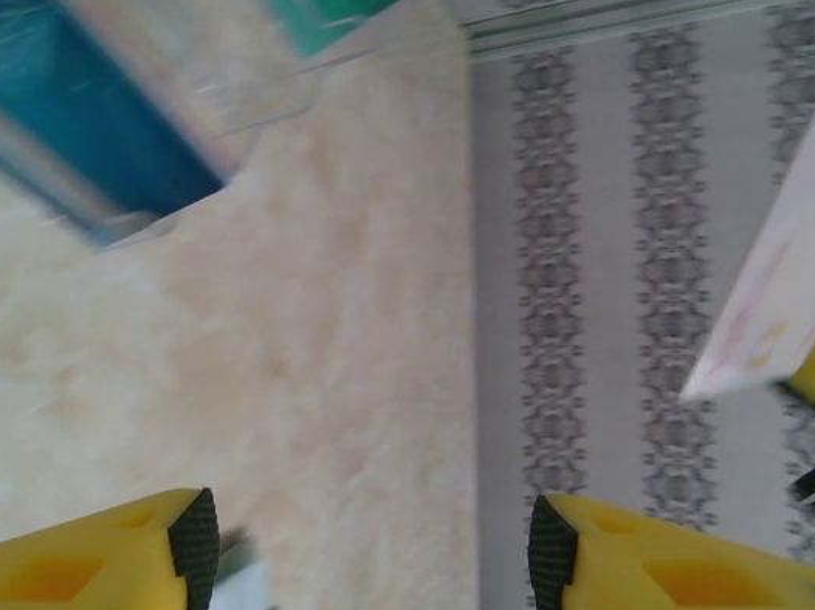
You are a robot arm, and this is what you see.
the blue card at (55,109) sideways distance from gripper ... Left by 9 centimeters
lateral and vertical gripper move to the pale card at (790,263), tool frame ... Right by 9 centimeters, then up by 2 centimeters
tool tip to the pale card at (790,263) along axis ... 5 centimeters
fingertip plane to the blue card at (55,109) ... 11 centimeters
